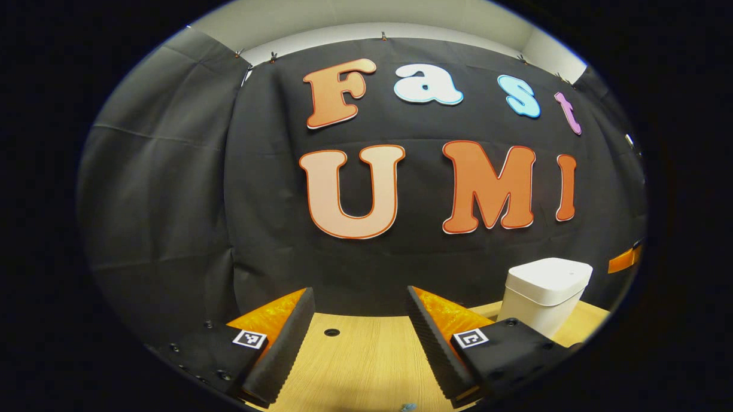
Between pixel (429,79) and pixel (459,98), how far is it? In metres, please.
0.132 metres
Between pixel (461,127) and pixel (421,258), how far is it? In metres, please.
0.489 metres
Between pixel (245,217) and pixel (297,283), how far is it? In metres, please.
0.311 metres
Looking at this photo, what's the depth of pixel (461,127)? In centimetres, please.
50.9 centimetres
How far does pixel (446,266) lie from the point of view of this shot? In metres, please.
0.556 metres
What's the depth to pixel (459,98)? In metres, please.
0.496 metres
